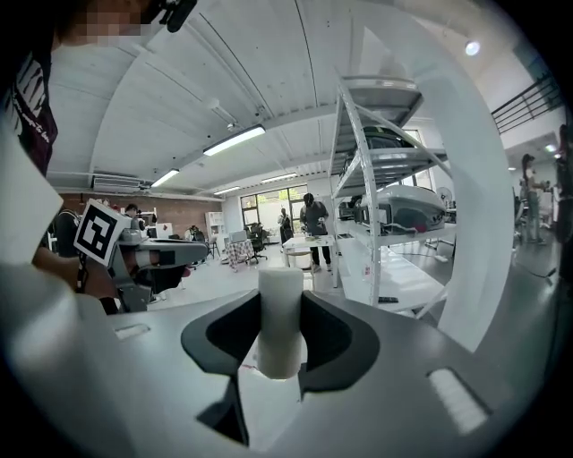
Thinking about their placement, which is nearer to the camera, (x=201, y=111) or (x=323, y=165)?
(x=201, y=111)

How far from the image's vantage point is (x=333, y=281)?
1.973 m

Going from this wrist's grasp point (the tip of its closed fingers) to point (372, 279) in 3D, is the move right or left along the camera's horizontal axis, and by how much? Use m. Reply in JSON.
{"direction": "right", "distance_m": 0.420}

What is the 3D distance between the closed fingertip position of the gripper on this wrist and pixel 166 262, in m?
0.164

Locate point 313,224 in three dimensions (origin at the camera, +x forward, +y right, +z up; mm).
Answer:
(2449, 522, 32)

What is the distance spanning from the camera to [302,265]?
78.94 inches

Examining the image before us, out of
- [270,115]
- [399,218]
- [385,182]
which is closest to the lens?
[399,218]

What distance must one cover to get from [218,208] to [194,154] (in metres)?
2.891

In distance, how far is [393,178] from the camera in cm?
100.2

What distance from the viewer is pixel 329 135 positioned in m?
2.564

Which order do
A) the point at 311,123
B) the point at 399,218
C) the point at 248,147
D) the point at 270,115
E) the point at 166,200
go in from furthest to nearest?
the point at 166,200 > the point at 248,147 > the point at 311,123 > the point at 270,115 > the point at 399,218

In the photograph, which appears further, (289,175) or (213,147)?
(289,175)

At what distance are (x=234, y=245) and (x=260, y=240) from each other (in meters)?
0.969

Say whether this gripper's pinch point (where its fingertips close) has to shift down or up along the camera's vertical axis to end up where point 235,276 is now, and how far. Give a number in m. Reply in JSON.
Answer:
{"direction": "down", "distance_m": 1.092}

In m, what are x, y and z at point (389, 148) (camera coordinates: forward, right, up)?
(0.494, 0.488, 0.363)

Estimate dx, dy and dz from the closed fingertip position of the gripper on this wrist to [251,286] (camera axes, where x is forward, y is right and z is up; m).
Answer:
(2.213, -0.622, -1.067)

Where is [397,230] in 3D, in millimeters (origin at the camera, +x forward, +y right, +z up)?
(539, 539, -22)

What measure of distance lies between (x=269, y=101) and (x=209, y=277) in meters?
3.659

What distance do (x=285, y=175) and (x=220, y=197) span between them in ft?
8.213

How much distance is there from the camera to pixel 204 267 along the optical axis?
3.551 meters

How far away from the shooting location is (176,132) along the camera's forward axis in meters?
1.642

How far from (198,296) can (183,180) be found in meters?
3.579

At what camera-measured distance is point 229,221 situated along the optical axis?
4.665 metres

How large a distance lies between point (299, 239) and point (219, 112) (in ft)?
7.839

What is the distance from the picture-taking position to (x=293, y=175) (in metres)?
4.054

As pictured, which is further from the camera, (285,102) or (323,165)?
(323,165)

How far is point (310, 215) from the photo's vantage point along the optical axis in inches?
95.60
